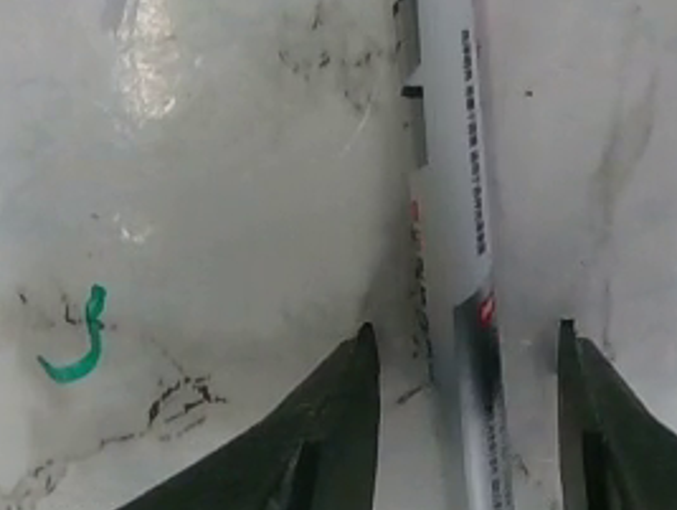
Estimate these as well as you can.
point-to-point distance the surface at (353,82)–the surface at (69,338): 6.0 centimeters
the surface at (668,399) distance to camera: 15.2 centimeters
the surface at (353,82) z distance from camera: 13.6 centimeters
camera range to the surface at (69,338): 15.9 centimeters
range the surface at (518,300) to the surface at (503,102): 3.1 centimeters
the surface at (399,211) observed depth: 14.3 centimeters
